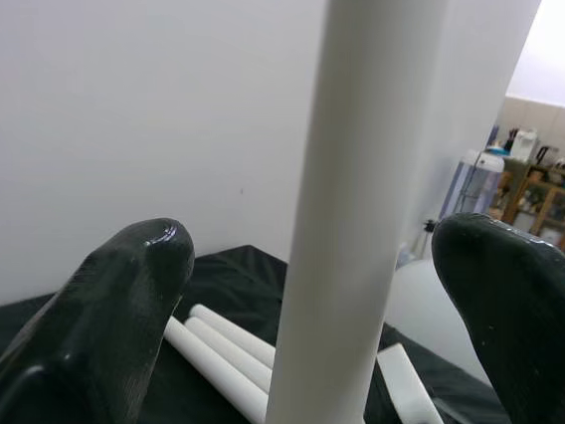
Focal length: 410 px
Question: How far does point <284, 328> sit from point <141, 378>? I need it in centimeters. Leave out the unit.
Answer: 3.9

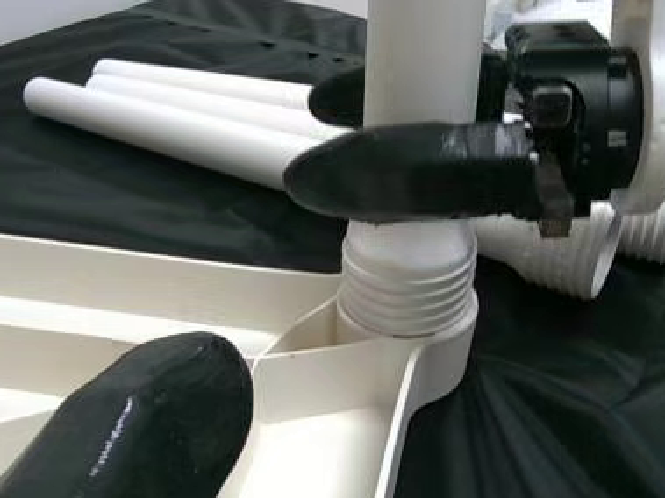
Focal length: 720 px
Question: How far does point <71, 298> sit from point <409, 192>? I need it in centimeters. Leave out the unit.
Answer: 18.4

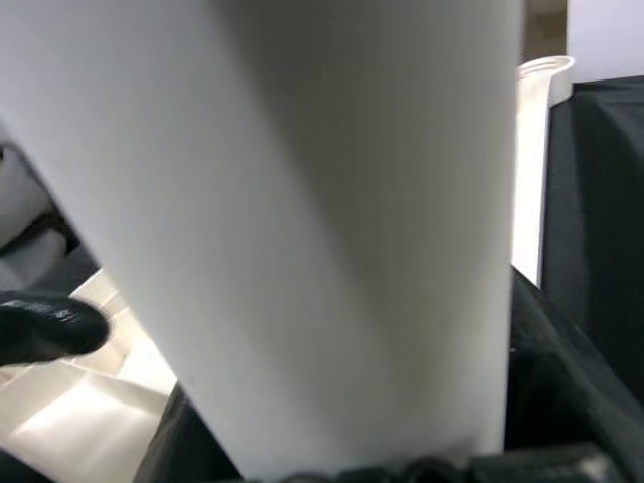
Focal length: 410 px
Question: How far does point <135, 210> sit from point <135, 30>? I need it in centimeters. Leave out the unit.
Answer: 2.0

